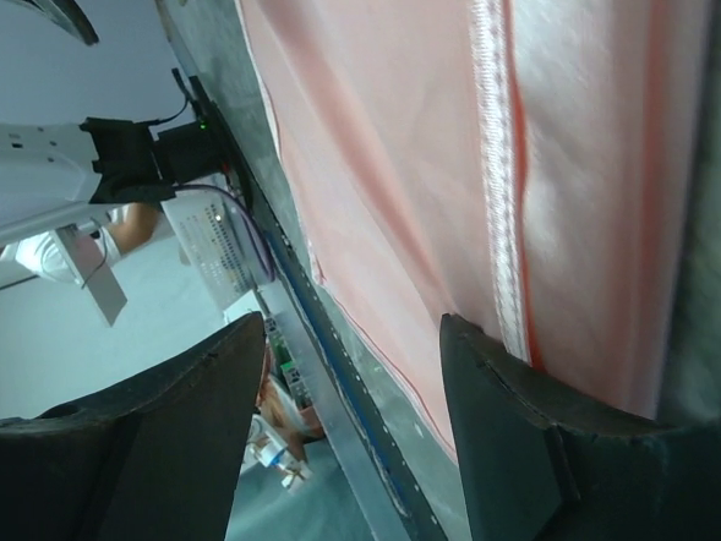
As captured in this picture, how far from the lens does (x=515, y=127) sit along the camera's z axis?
0.278 feet

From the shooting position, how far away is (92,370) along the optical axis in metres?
2.88

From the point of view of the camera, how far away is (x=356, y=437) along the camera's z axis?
46.0 centimetres

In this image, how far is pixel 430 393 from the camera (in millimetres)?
195

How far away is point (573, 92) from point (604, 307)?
3.7cm

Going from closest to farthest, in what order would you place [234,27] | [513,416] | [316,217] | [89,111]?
[513,416] → [316,217] → [234,27] → [89,111]

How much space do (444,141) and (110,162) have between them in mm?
469

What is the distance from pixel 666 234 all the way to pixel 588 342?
29 millimetres

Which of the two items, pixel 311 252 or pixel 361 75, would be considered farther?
pixel 311 252

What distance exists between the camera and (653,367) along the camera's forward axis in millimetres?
80

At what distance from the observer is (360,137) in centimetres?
16.2

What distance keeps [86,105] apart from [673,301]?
34.05 inches

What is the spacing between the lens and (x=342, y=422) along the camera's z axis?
52.3 centimetres

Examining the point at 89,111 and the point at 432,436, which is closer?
the point at 432,436

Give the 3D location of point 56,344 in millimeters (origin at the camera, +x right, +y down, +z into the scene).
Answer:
(-1818, 443, 2888)

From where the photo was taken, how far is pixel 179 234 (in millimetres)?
973

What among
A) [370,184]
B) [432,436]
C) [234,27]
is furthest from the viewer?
[234,27]

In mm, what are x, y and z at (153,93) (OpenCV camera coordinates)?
(-338, -289, 783)

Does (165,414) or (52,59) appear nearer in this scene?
(165,414)

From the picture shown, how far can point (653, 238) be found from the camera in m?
0.07

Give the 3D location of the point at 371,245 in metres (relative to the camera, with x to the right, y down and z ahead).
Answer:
(0.005, -0.010, 0.198)

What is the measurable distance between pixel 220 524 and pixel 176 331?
314.3 centimetres

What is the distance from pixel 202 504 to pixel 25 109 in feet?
2.67
